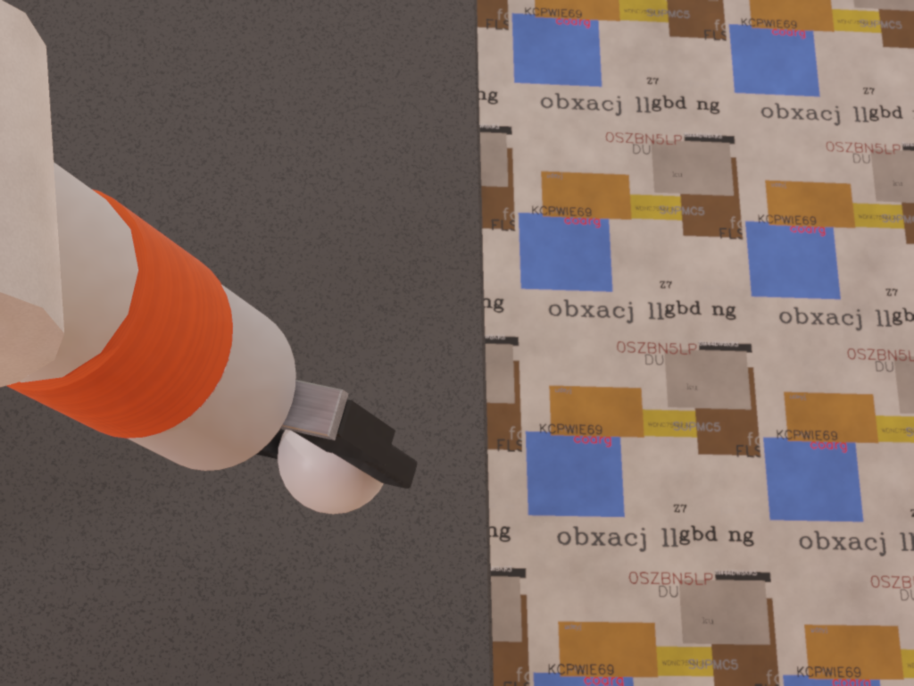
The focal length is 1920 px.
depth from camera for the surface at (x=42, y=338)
0.472 meters
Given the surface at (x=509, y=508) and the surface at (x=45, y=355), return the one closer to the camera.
the surface at (x=45, y=355)
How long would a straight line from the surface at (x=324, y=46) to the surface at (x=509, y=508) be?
0.726 meters
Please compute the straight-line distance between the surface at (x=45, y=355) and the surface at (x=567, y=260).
1.289 meters
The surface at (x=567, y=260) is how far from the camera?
1.753 meters
